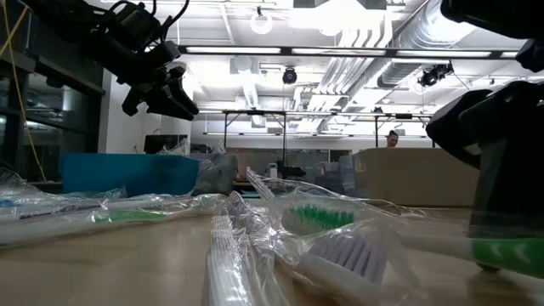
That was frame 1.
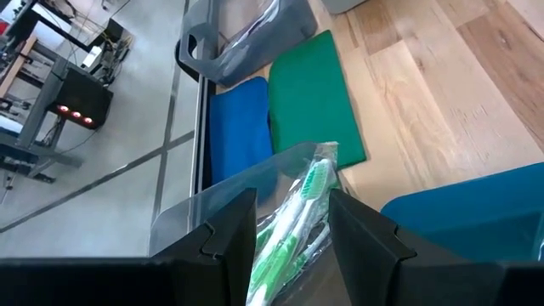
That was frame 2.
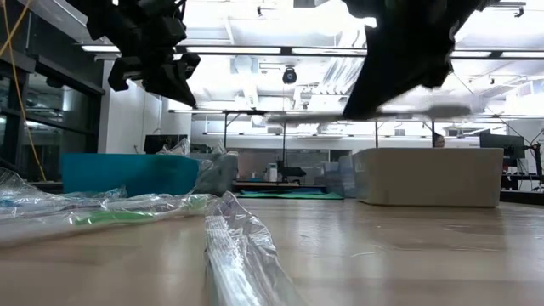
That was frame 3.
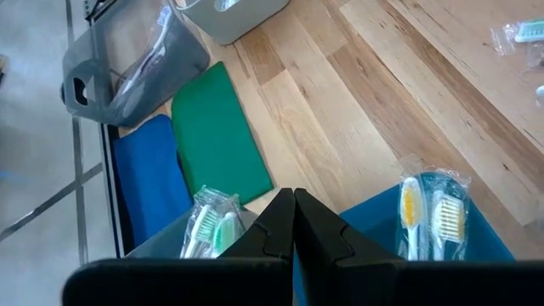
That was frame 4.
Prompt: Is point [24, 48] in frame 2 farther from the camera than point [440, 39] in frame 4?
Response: yes

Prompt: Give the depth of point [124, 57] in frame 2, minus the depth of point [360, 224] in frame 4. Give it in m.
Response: 3.47 meters

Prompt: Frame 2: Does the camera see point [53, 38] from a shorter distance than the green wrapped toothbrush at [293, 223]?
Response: no

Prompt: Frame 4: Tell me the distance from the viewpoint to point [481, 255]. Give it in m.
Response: 0.16 meters

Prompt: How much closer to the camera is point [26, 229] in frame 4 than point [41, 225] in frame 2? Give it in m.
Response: 0.89 meters

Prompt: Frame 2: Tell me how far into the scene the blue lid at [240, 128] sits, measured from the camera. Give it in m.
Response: 0.38 meters

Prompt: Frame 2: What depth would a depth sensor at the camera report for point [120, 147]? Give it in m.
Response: 2.60 meters

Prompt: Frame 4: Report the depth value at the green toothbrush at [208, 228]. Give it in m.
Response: 0.21 meters

